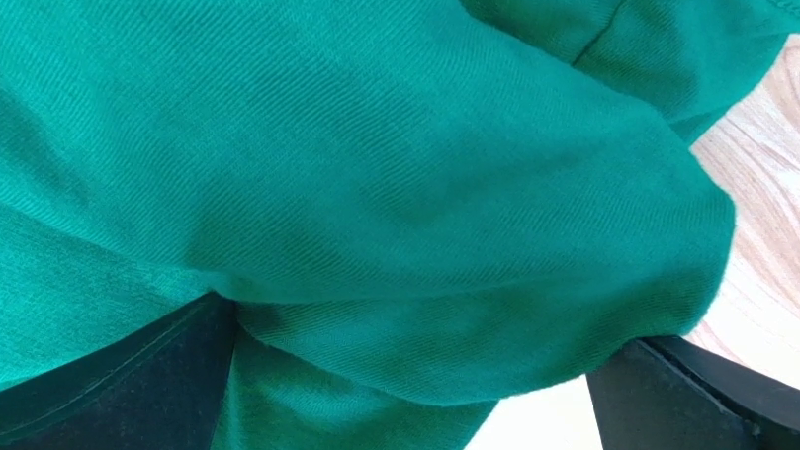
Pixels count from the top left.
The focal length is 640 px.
fingertip distance (the cloth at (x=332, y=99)) (cm): 5.8
